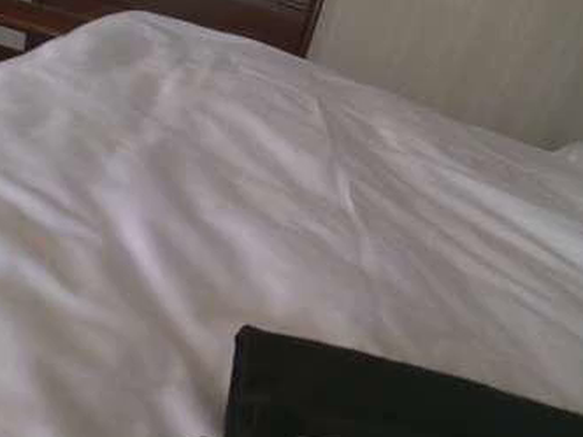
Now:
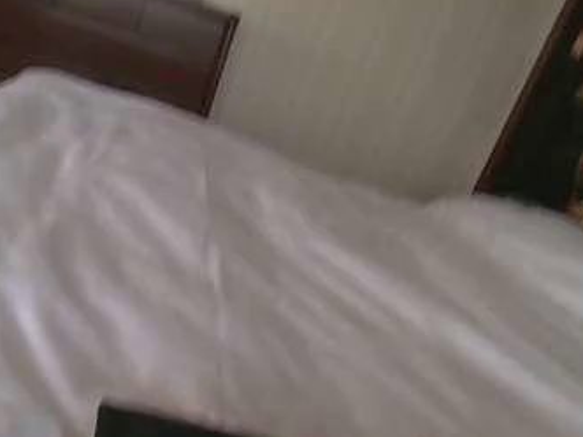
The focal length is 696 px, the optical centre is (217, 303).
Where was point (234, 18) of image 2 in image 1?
out of view
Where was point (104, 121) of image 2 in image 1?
[204, 54]
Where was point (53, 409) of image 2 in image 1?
[174, 340]
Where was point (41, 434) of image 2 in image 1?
[162, 368]
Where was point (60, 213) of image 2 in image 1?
[164, 134]
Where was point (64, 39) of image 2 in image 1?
out of view
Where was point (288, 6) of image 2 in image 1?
out of view
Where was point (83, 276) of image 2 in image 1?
[196, 195]
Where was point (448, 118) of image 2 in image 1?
[565, 65]
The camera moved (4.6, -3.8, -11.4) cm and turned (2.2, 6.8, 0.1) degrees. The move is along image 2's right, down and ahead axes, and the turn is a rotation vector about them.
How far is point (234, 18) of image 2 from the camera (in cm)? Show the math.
Same point in image 1: out of view, so can't triangulate
Depth ≈ 293.3 cm
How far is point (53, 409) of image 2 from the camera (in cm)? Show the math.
Same point in image 1: (174, 340)
Lens distortion: small
With the camera's turn undone = (174, 340) rotated by (-2.2, -6.8, -0.1) degrees = (90, 368)
Parallax in y = 368 − 409 = -41 px
Pixels from centre = 368 − 303 = 65 px
Depth = (focal length × move down − pixels from centre × move ahead) / parallax = (696 × (-3.8) − 65 × (-11.4)) / (-41) = (-2644.8 − (-741)) / (-41) = -1903.8 / (-41) = 46.4 cm
